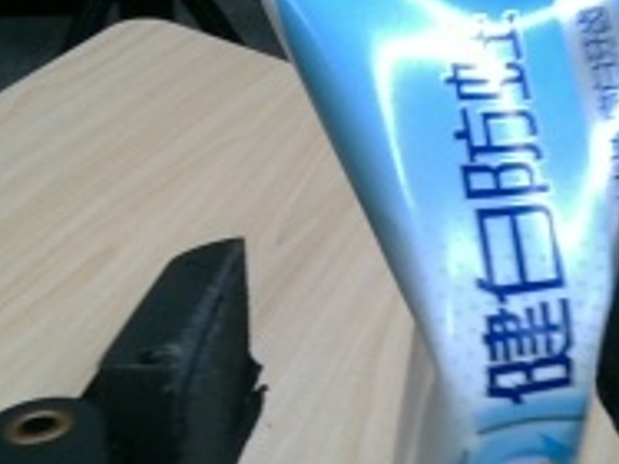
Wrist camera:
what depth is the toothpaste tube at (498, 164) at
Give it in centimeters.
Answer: 7.4 centimeters
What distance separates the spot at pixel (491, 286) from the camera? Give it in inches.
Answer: 2.9 inches
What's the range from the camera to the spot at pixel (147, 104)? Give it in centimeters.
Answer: 37.6 centimeters
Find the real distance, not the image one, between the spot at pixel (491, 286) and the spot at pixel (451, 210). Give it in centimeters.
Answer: 0.9 centimeters
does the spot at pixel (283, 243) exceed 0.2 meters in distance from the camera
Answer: yes
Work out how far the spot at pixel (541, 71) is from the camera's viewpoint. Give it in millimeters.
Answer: 77 millimeters
